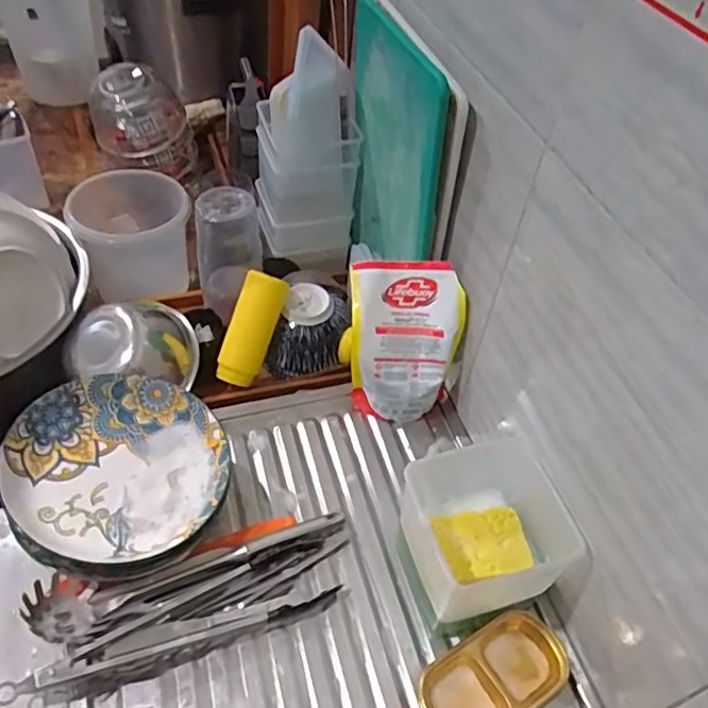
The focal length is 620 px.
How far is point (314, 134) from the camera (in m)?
0.863
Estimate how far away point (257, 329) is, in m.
0.835
